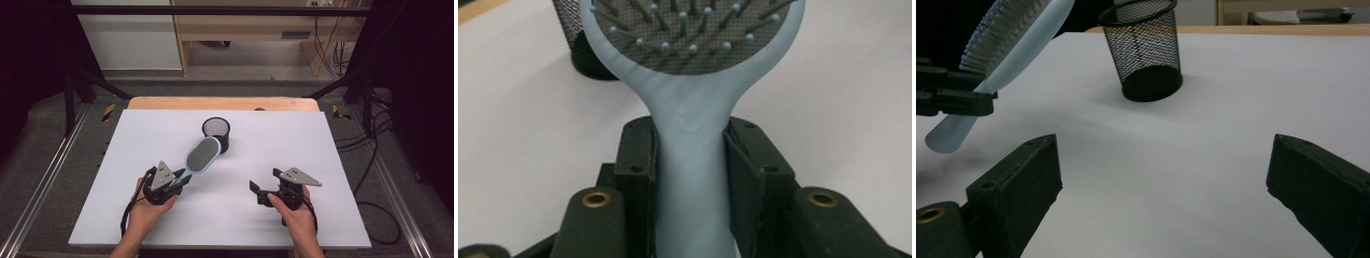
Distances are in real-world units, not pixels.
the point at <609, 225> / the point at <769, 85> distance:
185 mm
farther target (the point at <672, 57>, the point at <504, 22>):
the point at <504, 22>
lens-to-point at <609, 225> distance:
60 mm
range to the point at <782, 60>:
242 mm
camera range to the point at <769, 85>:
226 mm
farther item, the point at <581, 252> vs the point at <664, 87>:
the point at <664, 87>
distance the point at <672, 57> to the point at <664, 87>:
8 mm
